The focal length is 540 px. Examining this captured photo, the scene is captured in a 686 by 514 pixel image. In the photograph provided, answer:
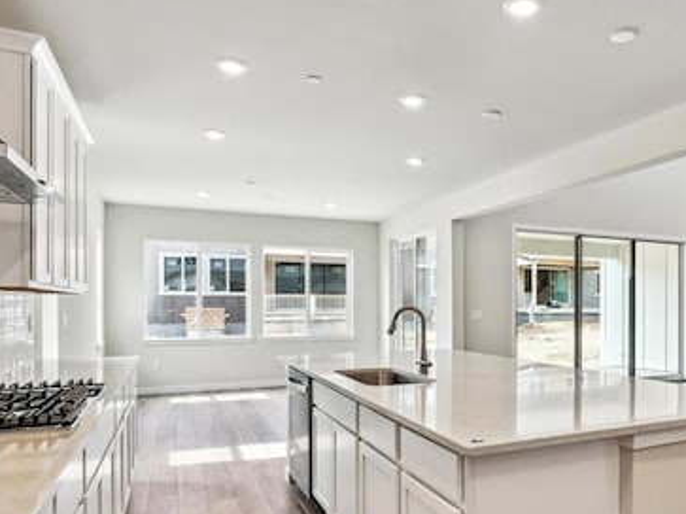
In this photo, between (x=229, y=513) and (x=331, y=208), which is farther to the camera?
(x=331, y=208)

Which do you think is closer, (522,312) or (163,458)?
(163,458)

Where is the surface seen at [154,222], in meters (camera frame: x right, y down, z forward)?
(-2.51, -0.44, 8.06)

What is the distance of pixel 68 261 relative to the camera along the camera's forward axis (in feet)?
9.79

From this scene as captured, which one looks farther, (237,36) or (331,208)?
(331,208)

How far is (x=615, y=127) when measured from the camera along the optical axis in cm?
403

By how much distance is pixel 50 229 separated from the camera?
8.64 ft

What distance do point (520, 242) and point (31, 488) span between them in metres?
6.41

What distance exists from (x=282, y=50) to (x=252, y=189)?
370cm

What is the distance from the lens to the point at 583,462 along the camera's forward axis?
1.59 metres

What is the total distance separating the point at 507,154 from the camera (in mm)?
4932

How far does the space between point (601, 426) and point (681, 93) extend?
2776mm

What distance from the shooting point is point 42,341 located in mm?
4276

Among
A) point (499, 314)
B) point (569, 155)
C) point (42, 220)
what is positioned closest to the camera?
point (42, 220)

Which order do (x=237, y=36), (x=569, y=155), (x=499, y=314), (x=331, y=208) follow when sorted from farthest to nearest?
(x=331, y=208) → (x=499, y=314) → (x=569, y=155) → (x=237, y=36)

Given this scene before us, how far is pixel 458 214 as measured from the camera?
21.2 ft

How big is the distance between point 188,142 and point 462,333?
3698 mm

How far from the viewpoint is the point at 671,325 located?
7519mm

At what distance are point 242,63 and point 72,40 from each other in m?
0.83

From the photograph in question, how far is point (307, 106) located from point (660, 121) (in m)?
2.55

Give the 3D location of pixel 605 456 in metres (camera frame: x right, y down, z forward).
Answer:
(0.87, 0.66, 1.62)

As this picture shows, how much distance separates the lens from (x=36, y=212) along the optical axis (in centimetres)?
249

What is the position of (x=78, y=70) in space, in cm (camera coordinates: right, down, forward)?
(-150, -106, 359)
